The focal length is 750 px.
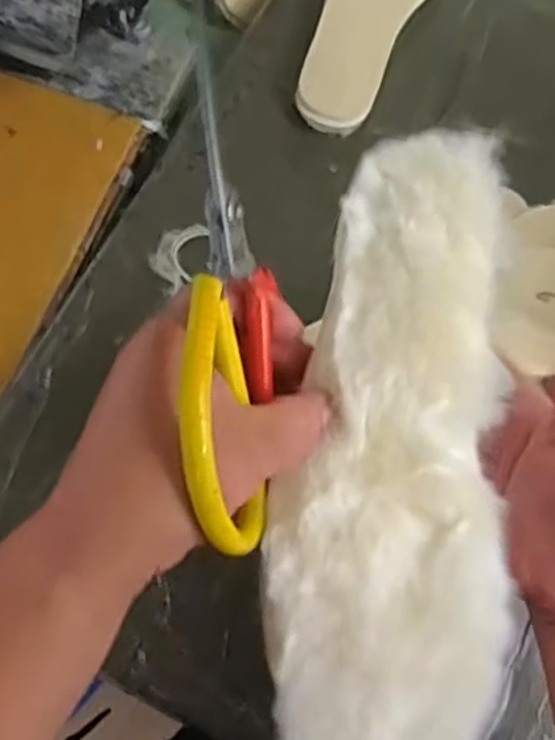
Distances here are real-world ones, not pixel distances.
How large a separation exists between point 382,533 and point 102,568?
10.6cm

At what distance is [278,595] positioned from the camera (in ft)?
0.926

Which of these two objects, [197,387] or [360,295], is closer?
[197,387]

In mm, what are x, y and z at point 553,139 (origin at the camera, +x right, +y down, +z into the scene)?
(237, -199, 653)

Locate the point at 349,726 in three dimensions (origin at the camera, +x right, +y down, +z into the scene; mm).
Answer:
(27, 134, 278)

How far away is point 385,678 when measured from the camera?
28.4 cm

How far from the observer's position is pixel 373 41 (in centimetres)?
65.1

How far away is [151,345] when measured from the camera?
26.7cm

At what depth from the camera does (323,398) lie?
0.954ft

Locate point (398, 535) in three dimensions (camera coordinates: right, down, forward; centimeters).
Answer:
(4.7, 6.4, 28.9)

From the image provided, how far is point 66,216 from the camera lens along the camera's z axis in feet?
2.026

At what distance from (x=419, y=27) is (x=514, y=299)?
282 mm

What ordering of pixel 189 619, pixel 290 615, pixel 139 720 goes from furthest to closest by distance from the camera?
pixel 139 720
pixel 189 619
pixel 290 615

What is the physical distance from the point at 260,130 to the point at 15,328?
0.257 m

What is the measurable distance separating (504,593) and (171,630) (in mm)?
291

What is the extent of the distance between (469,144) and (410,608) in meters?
0.199

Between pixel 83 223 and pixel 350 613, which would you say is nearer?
pixel 350 613

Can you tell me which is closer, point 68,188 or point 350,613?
point 350,613

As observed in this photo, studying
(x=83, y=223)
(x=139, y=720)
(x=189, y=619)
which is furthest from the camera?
(x=139, y=720)

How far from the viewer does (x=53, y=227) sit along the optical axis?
61.5cm

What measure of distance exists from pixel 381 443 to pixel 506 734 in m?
0.331

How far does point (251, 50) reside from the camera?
0.658 m

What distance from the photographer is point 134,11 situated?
0.613 meters
